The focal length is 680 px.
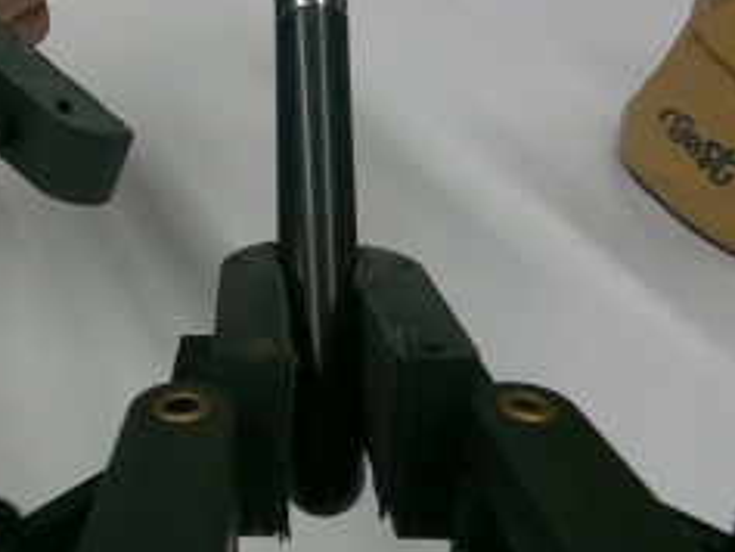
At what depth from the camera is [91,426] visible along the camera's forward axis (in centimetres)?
19.1

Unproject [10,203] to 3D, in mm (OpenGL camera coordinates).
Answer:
(-140, 29, -246)

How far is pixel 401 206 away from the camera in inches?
10.01

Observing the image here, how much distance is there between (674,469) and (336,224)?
15.0 centimetres

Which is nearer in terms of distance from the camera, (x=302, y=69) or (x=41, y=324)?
(x=302, y=69)

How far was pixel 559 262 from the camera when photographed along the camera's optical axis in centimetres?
24.2

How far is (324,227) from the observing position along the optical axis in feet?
0.287

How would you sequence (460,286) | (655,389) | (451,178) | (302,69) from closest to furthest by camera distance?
(302,69) < (655,389) < (460,286) < (451,178)

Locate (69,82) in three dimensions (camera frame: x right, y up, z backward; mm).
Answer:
(-51, 33, -108)

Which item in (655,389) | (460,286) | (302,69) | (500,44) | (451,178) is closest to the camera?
(302,69)

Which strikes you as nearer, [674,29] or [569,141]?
[569,141]

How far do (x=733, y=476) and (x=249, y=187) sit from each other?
0.177 m

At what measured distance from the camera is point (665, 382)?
0.214 meters

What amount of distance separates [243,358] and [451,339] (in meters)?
0.023

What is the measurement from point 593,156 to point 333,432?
216mm

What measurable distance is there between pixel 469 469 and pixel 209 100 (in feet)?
0.820

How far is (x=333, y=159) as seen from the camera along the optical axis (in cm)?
8.6

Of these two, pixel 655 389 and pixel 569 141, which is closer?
pixel 655 389

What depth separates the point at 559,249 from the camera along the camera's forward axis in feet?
0.804

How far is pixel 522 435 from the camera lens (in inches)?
2.74

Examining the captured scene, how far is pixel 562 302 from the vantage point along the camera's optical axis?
9.07 inches

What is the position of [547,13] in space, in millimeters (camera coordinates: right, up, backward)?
(85, 127, -341)

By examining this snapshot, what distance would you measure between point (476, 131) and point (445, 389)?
0.730 ft
